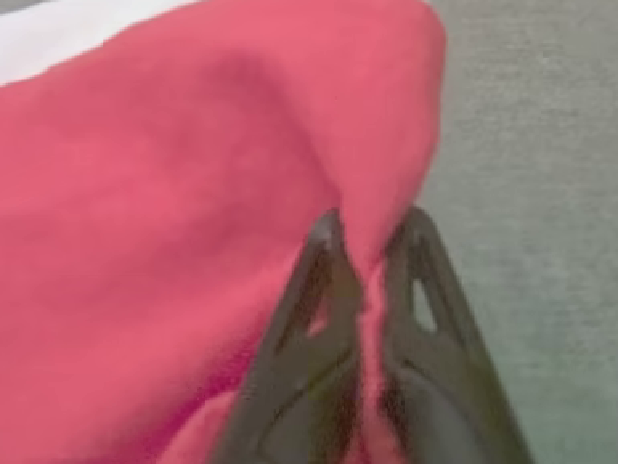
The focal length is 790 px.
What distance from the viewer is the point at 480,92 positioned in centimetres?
22.4

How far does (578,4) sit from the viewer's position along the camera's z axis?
0.821ft

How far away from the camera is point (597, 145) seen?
21.9cm

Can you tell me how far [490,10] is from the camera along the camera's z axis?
243mm

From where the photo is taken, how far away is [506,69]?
230mm

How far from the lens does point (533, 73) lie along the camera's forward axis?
0.230m

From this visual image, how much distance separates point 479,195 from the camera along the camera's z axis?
207mm

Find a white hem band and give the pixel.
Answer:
(39,39)
